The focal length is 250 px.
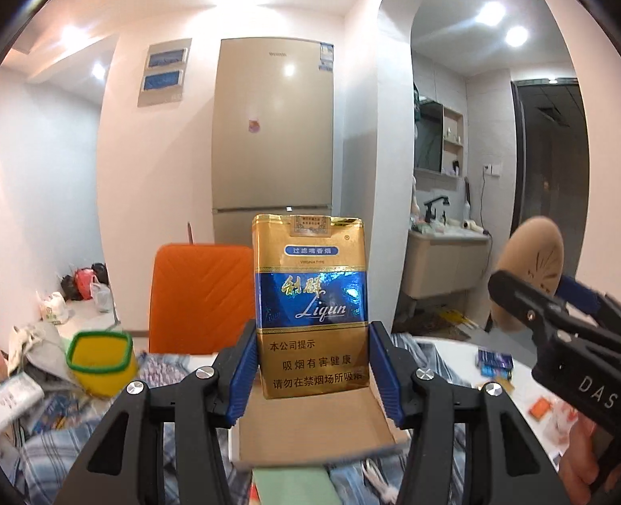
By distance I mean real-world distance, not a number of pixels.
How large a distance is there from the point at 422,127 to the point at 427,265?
103.0 centimetres

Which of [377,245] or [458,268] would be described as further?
[458,268]

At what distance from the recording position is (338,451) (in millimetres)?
260

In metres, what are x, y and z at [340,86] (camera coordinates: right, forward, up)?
(0.196, 1.387, 1.124)

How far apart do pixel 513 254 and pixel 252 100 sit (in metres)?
1.04

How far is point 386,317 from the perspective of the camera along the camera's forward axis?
4.703ft

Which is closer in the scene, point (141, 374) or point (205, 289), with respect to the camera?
point (141, 374)

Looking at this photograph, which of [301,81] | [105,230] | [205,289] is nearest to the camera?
[205,289]

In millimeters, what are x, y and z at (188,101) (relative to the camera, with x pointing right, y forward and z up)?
(-742, 1169, 930)

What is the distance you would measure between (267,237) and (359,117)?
1416mm

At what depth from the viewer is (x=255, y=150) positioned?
92.3 centimetres

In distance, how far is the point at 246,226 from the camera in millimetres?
1000

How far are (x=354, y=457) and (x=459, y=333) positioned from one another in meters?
1.90

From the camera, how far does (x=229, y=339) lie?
63.4 centimetres

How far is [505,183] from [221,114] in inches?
77.07

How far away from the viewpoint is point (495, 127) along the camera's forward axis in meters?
1.39

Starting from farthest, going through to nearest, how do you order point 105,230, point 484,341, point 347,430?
point 484,341 → point 105,230 → point 347,430

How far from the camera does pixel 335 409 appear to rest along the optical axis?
337 millimetres

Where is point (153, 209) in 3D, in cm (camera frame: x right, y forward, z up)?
(-97.5, 129.9, 27.8)

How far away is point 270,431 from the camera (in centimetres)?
29.1

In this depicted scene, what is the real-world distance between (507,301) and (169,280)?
2.406 feet

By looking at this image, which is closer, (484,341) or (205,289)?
(205,289)

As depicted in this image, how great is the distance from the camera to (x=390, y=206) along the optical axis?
4.027 feet
